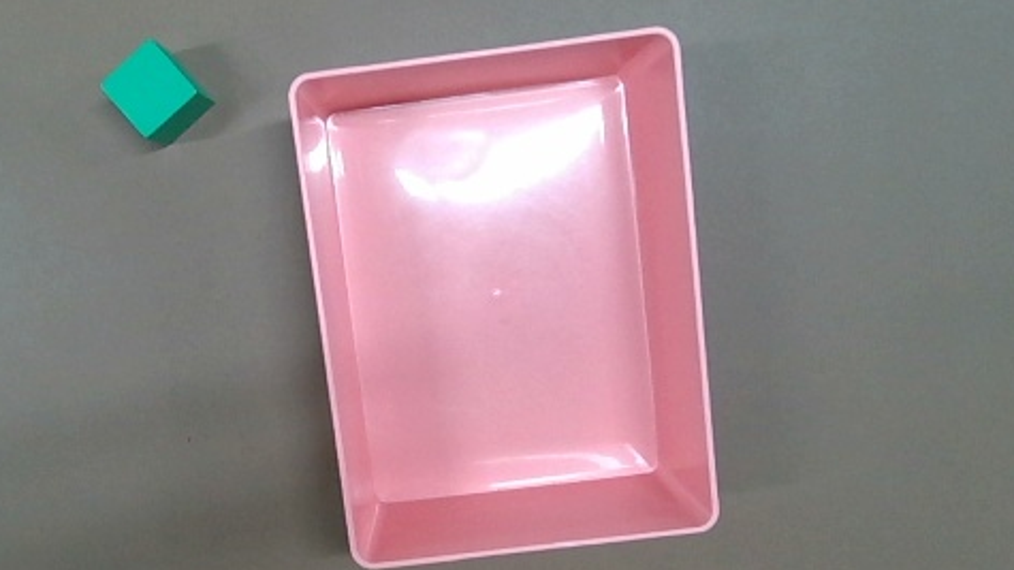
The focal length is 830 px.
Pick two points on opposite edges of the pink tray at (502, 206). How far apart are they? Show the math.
True size ~ 32.5 cm
Opposite edges: (481, 52), (543, 548)
Apparent size = sqrt((543 - 481)**2 + (548 - 52)**2) = 500 px
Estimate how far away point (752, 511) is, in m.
0.63
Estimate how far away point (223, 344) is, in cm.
63.0
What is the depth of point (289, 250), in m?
0.62
